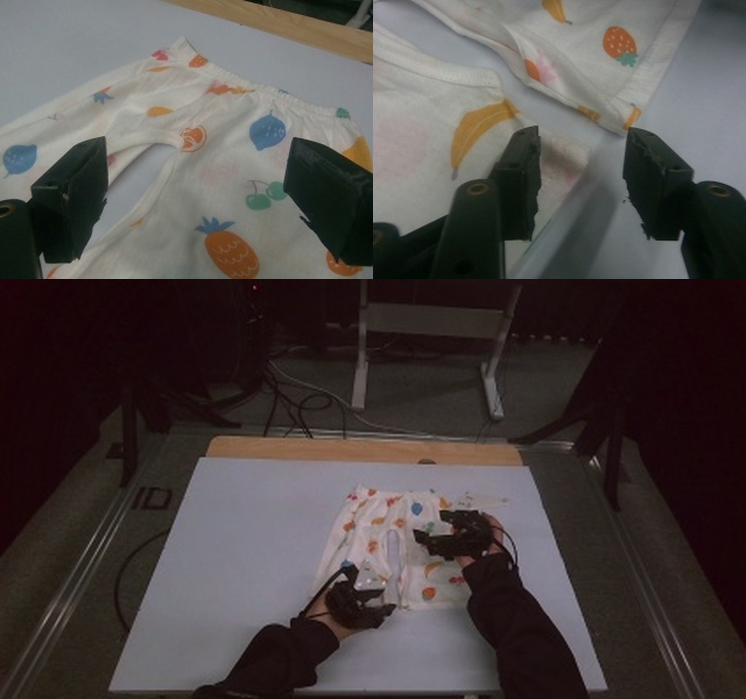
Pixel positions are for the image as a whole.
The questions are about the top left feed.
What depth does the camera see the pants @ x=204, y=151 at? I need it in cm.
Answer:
I'd say 19.4 cm.
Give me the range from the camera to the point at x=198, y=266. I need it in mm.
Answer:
I'd say 150 mm.
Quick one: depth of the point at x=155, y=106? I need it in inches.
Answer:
It's roughly 8.8 in from the lens.
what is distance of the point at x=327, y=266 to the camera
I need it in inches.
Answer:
The depth is 5.6 in.
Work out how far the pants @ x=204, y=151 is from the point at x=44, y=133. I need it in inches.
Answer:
About 5.7 in apart.
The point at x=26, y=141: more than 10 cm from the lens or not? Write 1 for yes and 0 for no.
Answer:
1
